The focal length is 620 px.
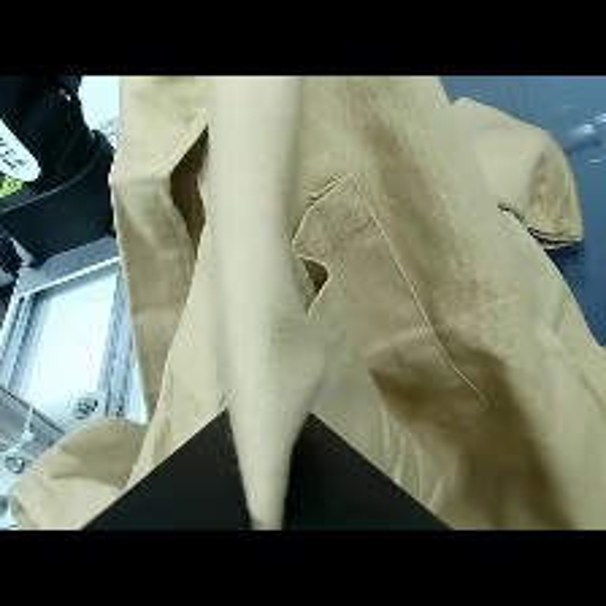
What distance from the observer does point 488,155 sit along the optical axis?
499 mm

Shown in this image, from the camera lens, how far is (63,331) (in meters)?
0.636

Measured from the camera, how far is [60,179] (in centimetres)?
64.3

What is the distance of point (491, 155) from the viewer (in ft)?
1.634

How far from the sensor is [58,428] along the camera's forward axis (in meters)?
0.530

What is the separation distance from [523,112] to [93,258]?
44.2cm

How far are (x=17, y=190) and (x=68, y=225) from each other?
2.58 inches

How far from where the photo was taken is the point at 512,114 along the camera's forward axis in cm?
52.6

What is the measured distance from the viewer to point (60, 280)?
679 mm

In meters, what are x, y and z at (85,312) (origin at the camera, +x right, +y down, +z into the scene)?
(-0.183, -0.025, 0.638)

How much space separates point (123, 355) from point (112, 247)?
0.156 metres

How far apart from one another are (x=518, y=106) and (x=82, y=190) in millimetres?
426

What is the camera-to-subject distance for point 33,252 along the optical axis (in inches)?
27.75

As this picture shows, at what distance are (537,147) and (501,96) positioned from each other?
0.090 meters

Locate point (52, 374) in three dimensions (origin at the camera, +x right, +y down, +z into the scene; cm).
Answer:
(-20.3, 3.7, 59.9)

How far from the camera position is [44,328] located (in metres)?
0.655

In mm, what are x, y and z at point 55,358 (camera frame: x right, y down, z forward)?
(-205, 22, 613)
